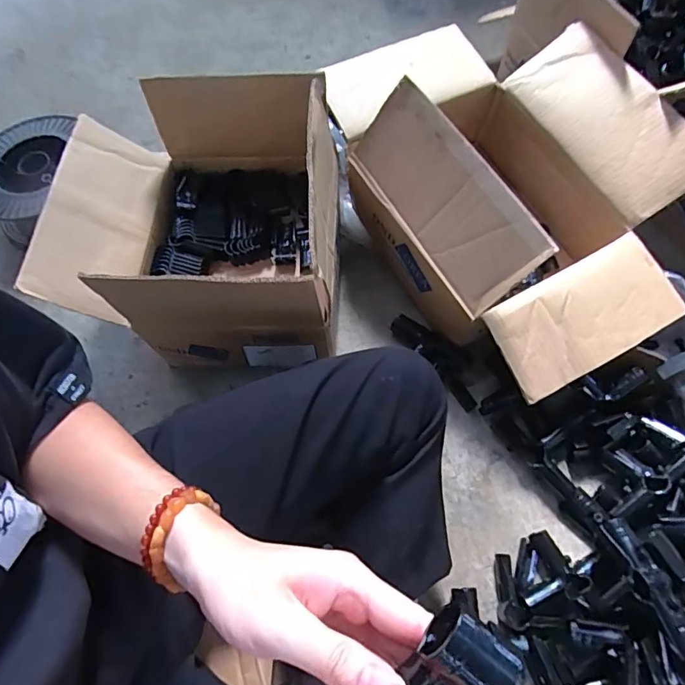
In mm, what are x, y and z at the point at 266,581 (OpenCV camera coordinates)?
(-39, 120, 241)

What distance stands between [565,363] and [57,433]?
1.900 ft

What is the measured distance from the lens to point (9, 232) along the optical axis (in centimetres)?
91.6

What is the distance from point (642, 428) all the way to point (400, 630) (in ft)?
1.80

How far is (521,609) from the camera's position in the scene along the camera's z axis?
0.58 m

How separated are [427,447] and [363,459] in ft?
0.25

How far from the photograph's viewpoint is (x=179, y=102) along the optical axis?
2.298 feet

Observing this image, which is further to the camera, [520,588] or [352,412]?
[520,588]

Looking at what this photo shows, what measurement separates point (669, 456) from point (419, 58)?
27.01 inches

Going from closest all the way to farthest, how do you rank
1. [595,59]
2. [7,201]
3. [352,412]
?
1. [352,412]
2. [595,59]
3. [7,201]

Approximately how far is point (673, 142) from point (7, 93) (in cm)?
142.1

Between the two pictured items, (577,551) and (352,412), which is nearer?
(352,412)

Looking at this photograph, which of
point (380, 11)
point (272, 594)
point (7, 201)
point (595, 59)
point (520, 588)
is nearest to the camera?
point (272, 594)

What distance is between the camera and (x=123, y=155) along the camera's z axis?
0.73m

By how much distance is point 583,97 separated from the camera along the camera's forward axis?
0.72 metres

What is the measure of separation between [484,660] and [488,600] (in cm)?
46.0

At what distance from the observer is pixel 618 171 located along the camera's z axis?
0.70m

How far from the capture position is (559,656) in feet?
1.86

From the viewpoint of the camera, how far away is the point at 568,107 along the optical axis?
72.9 cm

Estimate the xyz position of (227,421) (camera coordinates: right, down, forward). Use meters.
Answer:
(-0.116, 0.078, 0.476)

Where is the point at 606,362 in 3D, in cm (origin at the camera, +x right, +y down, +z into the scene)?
(34.5, 2.6, 63.6)

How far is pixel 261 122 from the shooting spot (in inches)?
28.17

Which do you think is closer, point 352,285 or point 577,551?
point 577,551
